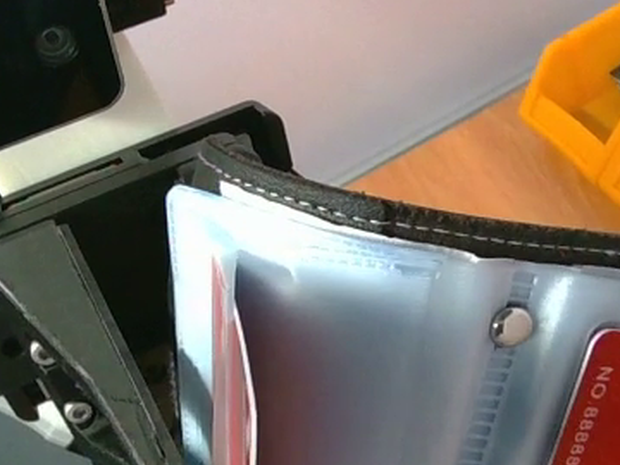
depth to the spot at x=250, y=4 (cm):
65.7
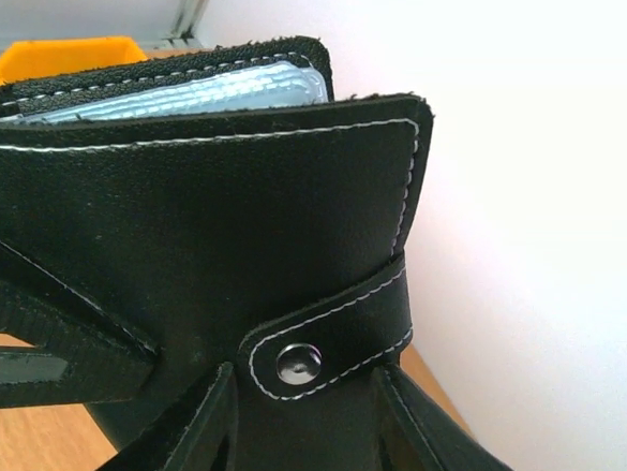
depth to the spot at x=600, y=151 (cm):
43.1
